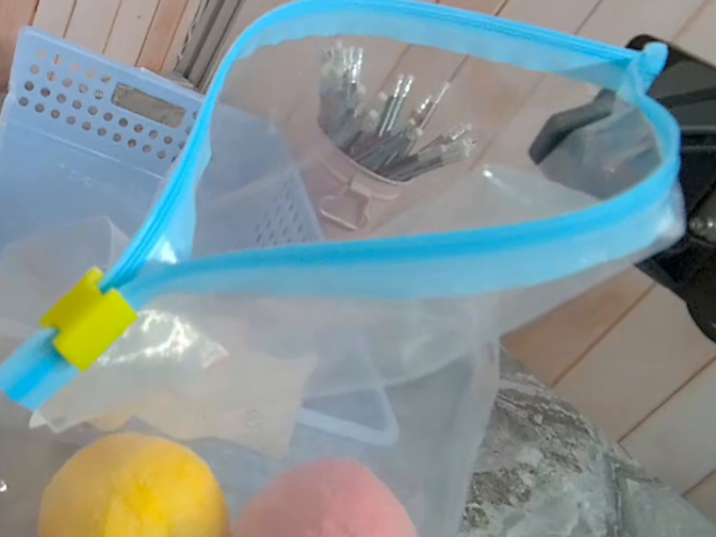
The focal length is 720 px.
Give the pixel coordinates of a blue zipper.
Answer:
[394, 244]

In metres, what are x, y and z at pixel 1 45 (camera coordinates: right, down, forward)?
(-0.304, -0.181, 0.555)

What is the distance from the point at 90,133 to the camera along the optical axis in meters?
0.571

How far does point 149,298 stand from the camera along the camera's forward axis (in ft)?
0.507

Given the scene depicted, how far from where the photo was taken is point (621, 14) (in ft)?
2.346

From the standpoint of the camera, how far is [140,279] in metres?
0.151

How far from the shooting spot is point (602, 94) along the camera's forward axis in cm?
24.6

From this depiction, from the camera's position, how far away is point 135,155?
598 millimetres

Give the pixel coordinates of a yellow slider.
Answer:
[86,318]

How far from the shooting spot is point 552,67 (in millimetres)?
244

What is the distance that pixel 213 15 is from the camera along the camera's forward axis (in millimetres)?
796
